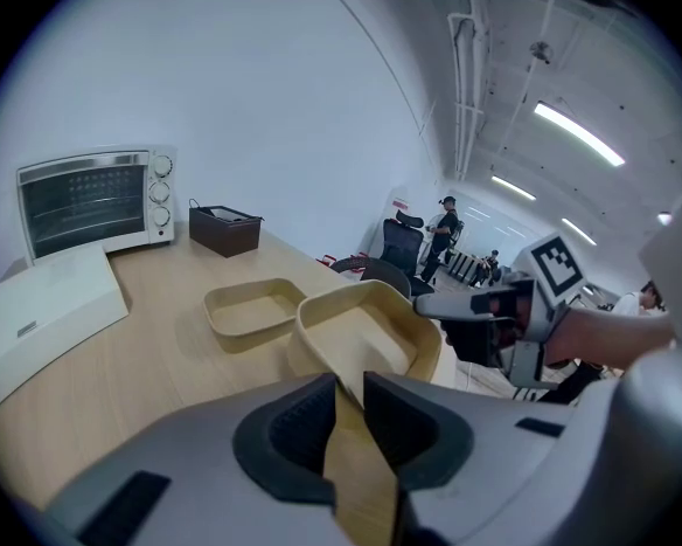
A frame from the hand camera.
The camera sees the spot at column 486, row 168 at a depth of 333.9 centimetres.
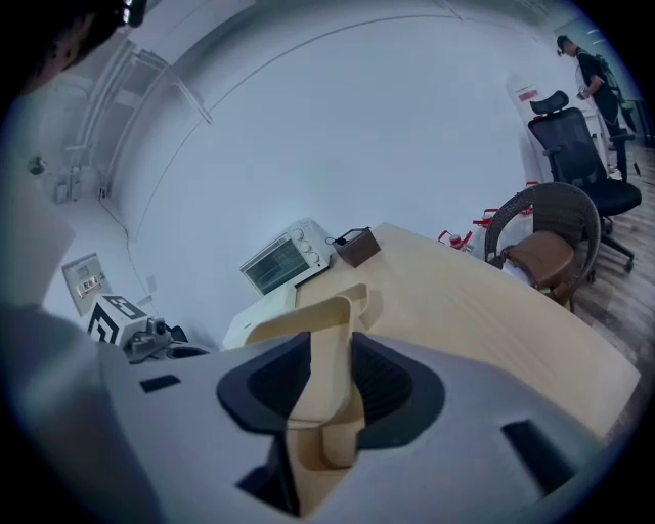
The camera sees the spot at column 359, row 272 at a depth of 52.3 centimetres.
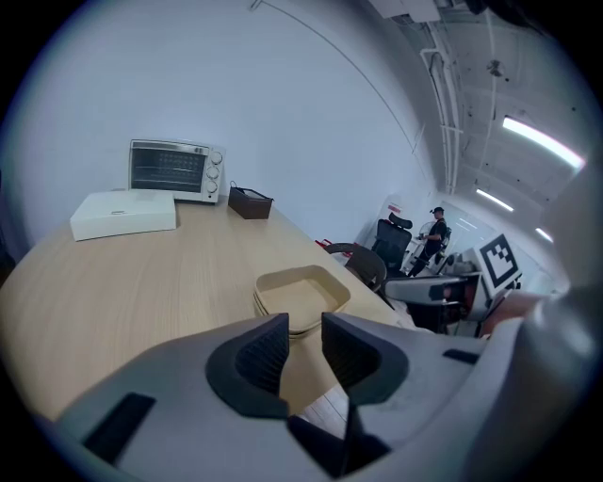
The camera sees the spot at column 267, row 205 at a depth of 63.6 centimetres.
